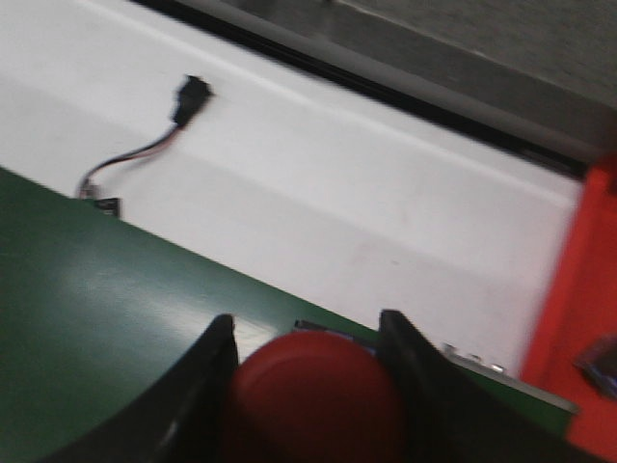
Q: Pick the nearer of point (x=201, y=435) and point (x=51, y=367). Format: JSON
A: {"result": "point (x=201, y=435)"}
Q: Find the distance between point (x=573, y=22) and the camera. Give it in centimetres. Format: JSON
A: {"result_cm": 28.7}
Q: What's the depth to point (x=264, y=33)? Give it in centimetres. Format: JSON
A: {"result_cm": 37.9}
